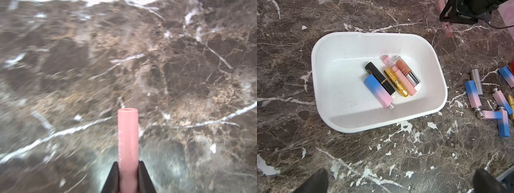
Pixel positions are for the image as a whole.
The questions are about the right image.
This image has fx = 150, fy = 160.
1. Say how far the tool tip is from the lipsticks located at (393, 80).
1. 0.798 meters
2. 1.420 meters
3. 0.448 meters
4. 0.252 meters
4.
